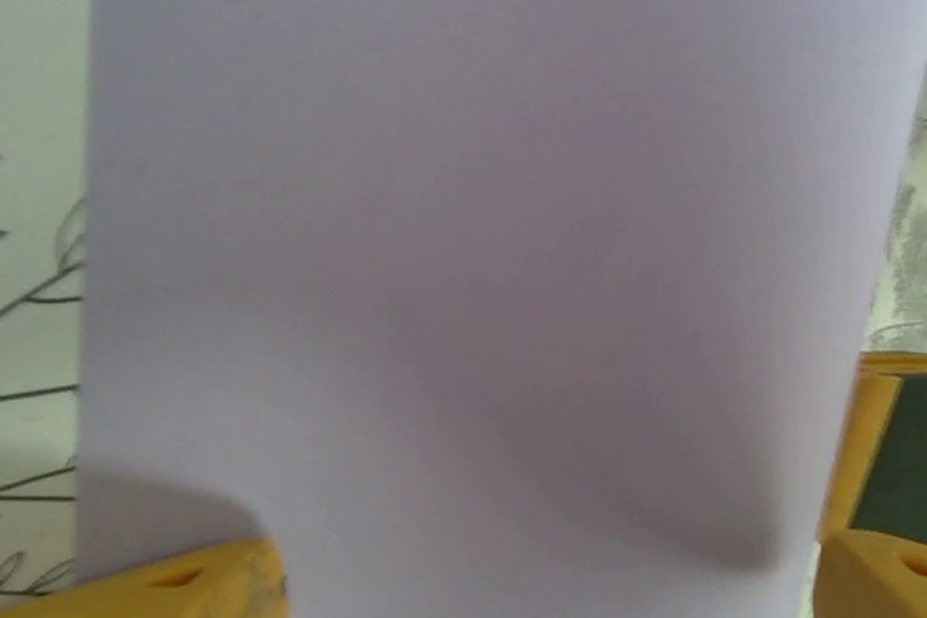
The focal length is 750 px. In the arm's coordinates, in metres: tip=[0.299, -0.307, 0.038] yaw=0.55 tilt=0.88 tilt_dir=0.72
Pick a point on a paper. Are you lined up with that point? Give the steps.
Paper: pixel (495, 156)
Spot straight below the gripper: (488, 540)
Gap right in the image ~ 0.005 m
Gap up in the image ~ 0.051 m
Image right, in the arm's axes = (cos(yaw), sin(yaw)) = (cos(0.55), sin(0.55)) = (0.853, 0.523)
Image up, in the arm's axes = (-sin(yaw), cos(yaw)) = (-0.523, 0.853)
Move = gap right * image right + gap up * image up = 0.005 * (0.853, 0.523) + 0.051 * (-0.523, 0.853) = (-0.022, 0.046) m
New position = tip + move = (0.299, -0.307) + (-0.022, 0.046) = (0.277, -0.261) m
Length of the move = sqrt((-0.022)**2 + 0.046**2) = 0.051 m
Lined up (within 0.02 m)? 0.051 >= 0.02, so no
